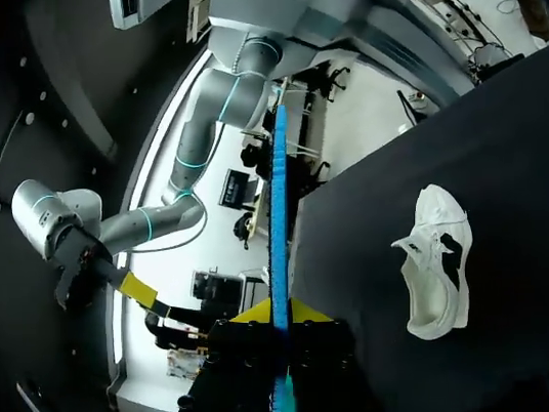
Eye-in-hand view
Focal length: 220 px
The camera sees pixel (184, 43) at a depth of 3.19 meters.
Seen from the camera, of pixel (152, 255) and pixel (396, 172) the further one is pixel (152, 255).
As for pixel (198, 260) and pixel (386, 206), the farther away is pixel (198, 260).
